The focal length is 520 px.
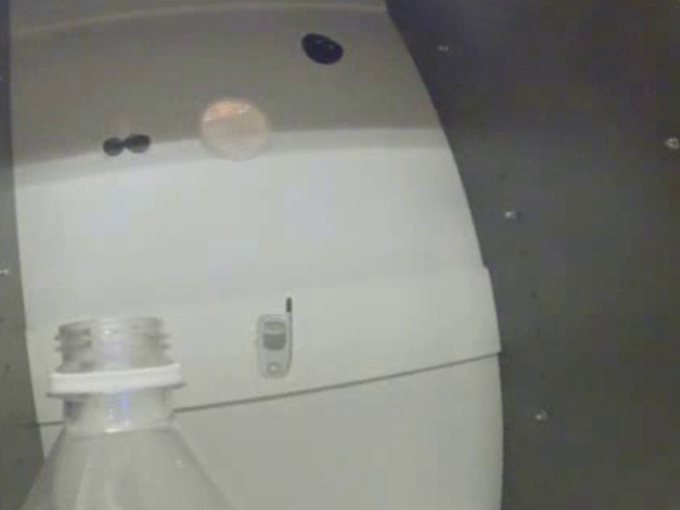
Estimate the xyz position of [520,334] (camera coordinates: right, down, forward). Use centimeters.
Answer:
(14.8, 6.4, 38.9)

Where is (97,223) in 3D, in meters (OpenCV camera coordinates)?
(-0.169, -0.028, 0.331)

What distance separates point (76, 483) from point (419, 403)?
331mm

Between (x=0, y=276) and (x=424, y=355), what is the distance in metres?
0.31

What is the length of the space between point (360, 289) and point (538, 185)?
162mm

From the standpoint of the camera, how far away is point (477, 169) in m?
0.42

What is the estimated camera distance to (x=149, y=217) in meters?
0.35

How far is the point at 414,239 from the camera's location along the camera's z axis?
1.361 feet

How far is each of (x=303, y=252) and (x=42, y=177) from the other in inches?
8.06

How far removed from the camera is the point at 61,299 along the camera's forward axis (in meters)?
0.31

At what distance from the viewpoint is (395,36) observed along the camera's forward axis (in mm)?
470

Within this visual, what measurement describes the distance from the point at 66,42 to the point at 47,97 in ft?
0.22

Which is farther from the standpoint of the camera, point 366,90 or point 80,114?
point 366,90

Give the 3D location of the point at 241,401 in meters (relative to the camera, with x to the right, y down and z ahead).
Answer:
(-0.065, 0.116, 0.339)

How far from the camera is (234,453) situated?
0.33 m

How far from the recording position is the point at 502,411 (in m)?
0.41

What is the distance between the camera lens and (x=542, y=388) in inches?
14.18

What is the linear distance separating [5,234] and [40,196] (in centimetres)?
5.2

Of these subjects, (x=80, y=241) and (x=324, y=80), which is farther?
(x=324, y=80)

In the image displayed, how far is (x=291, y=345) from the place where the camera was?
36.0cm
